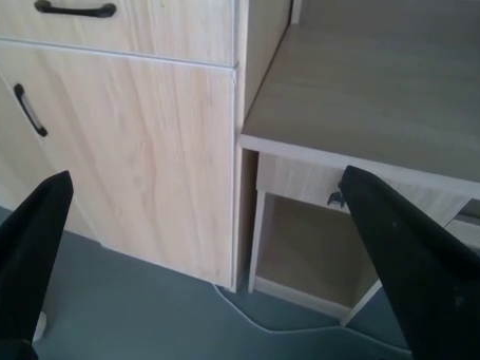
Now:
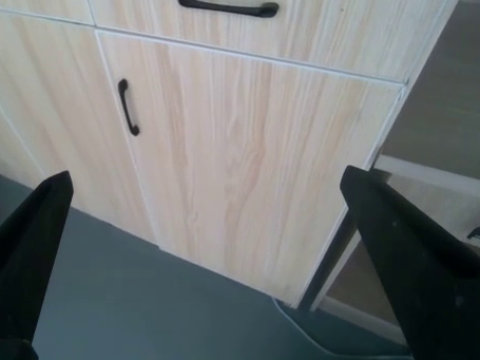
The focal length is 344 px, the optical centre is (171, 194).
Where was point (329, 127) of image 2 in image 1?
[192, 113]
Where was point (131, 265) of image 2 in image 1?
[80, 265]
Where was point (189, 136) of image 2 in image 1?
[88, 133]
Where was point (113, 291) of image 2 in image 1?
[62, 292]
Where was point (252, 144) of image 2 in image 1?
[139, 135]
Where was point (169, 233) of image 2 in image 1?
[105, 230]
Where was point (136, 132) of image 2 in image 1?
[44, 133]
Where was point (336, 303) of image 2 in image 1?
[267, 283]
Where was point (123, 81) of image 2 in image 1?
[18, 86]
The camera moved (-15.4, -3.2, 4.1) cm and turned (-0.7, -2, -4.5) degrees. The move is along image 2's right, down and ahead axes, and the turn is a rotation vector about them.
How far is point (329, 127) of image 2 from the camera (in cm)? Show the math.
Same point in image 1: (192, 113)
Lens distortion: small
Without the rotation = (192, 113) rotated by (0.7, 2, 4.5) degrees = (211, 111)
Parallax in x = 211 - 329 = -118 px
Pixels from centre = 211 - 171 = 40 px
Depth = (focal length * move right - pixels from centre * move ahead) / parallax = (344 * (-15.4) - 40 * 4.1) / (-118) = (-5297.6 - 164) / (-118) = -5461.6 / (-118) = 46.3 cm
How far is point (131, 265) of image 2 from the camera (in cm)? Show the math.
Same point in image 1: (80, 265)
Lens distortion: small
Without the rotation = (80, 265) rotated by (0.7, 2, 4.5) degrees = (88, 253)
Parallax in x = 88 - 131 = -43 px
Pixels from centre = 88 - 171 = -83 px
Depth = (focal length * move right - pixels from centre * move ahead) / parallax = (344 * (-15.4) - (-83) * 4.1) / (-43) = (-5297.6 - (-340.3)) / (-43) = -4957.3 / (-43) = 115.3 cm
